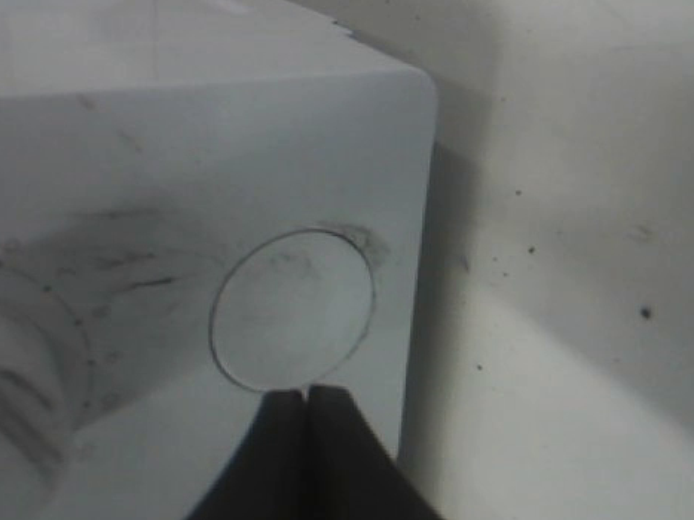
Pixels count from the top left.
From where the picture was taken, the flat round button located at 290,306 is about 14.1 centimeters away.
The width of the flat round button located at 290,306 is 3.5 centimeters.
